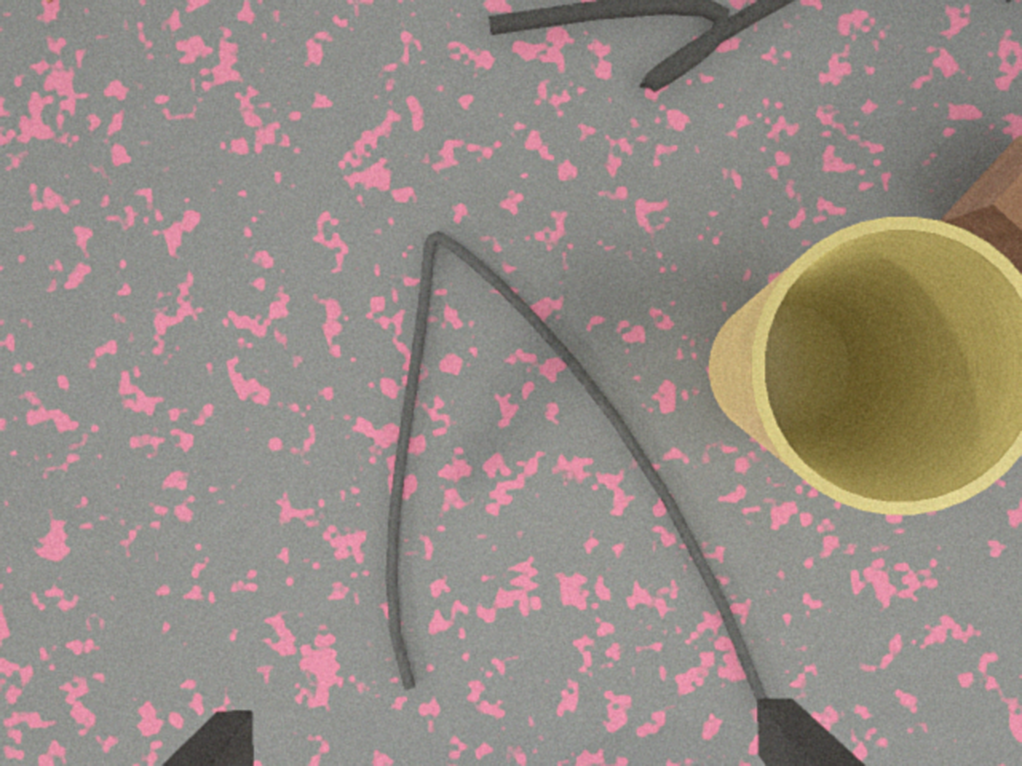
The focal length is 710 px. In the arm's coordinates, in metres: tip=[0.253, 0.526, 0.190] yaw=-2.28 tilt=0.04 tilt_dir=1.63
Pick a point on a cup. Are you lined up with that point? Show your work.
Cup: at (882, 366)
Where the gripper would land: (512, 566)
Error right in the image ~ 0.117 m
Error up in the image ~ 0.068 m
Image right, in the arm's axes = (cos(yaw), sin(yaw)) = (cos(-2.28), sin(-2.28)) = (-0.651, -0.759)
Image up, in the arm's axes = (-sin(yaw), cos(yaw)) = (0.759, -0.651)
Move = error right * image right + error up * image up = 0.117 * (-0.651, -0.759) + 0.068 * (0.759, -0.651) = (-0.025, -0.133) m
Target = tip + move = (0.253, 0.526) + (-0.025, -0.133) = (0.228, 0.393) m
Distance to move = sqrt((-0.025)**2 + (-0.133)**2) = 0.135 m
Lined up (within 0.02 m)? 0.135 >= 0.02, so no
